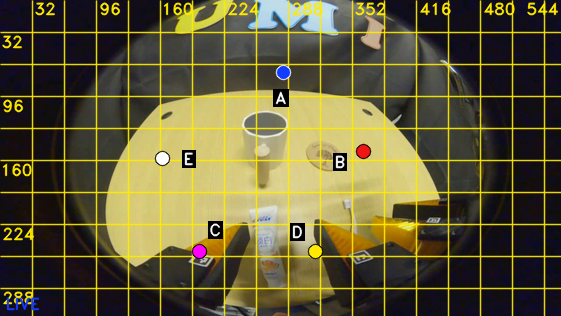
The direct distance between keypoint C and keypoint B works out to 411 mm.
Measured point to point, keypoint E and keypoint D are 391 mm apart.
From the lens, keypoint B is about 336 mm away.
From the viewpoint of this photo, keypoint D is 163 mm away.
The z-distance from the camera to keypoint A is 472 mm.
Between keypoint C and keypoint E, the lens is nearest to keypoint C.
